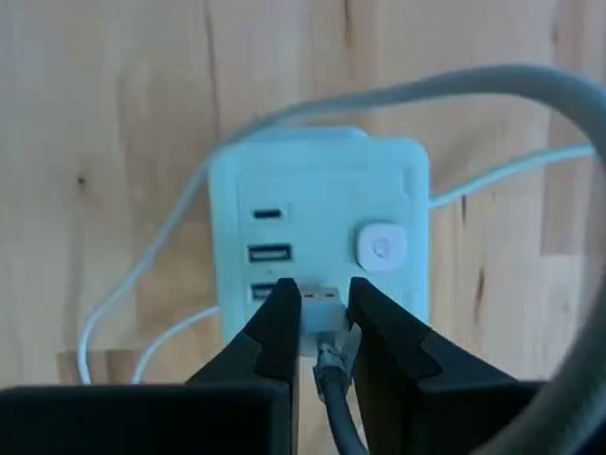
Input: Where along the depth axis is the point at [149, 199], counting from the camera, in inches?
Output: Depth: 7.9 inches.
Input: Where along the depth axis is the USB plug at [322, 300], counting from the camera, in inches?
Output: Depth: 4.1 inches.
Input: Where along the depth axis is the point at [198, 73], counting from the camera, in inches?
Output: Depth: 7.6 inches.
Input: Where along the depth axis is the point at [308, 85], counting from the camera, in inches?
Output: Depth: 7.9 inches.
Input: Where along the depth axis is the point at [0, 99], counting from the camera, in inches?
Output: Depth: 7.3 inches.
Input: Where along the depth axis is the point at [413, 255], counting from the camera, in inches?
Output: Depth: 5.1 inches.
